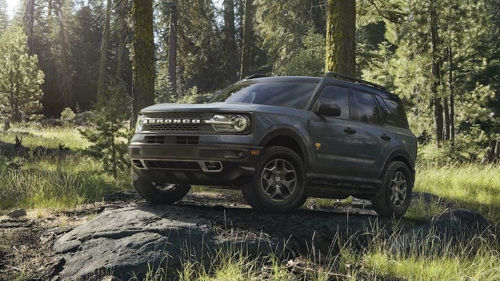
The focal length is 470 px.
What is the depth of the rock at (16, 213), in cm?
727.3
